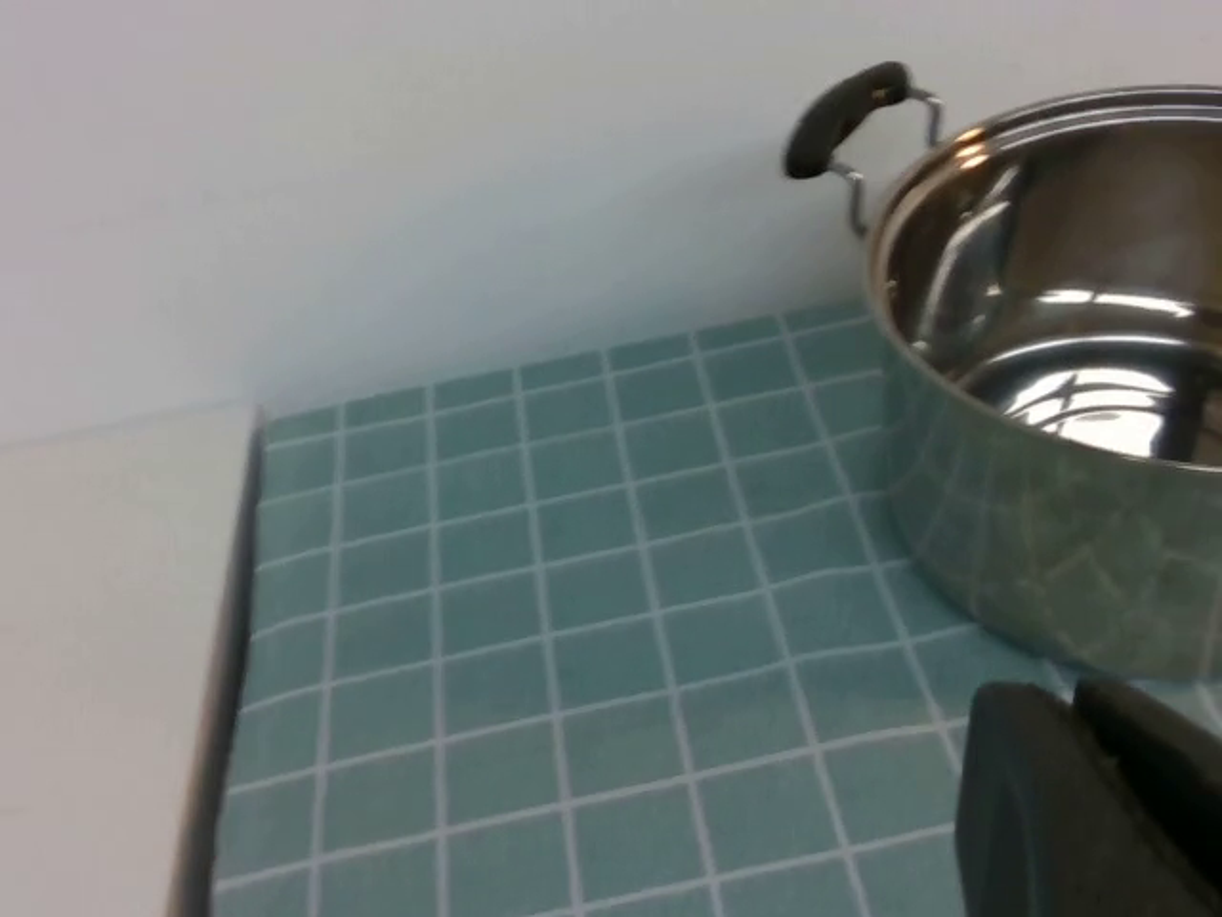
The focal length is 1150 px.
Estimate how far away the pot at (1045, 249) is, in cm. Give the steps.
Physical span ≈ 22.4 cm
Edges: (1003, 115), (1003, 633)
Span in the image = 633 - 115 = 518 px
Distance = focal length * physical span / span in the image = 1150 * 22.4 / 518 = 49.7 cm
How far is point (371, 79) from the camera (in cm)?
53.6
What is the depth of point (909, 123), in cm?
58.0
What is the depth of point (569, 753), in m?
0.469
